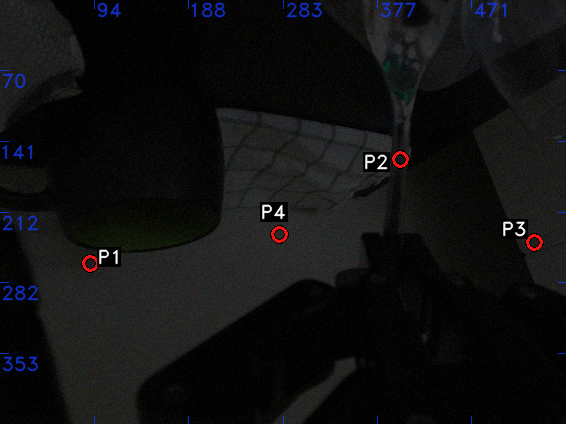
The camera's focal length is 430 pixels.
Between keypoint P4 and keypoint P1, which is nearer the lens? keypoint P1
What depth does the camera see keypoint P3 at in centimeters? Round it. 53 cm
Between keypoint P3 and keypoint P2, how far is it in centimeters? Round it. 47 cm
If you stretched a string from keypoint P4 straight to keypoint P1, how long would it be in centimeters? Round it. 21 cm
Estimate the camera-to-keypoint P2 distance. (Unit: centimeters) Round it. 16 cm
